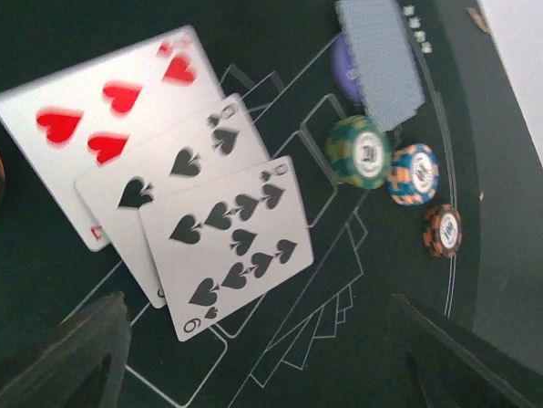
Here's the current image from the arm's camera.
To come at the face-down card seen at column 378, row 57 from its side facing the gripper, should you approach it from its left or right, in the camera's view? Left.
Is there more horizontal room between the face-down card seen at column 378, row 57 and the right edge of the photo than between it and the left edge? No.
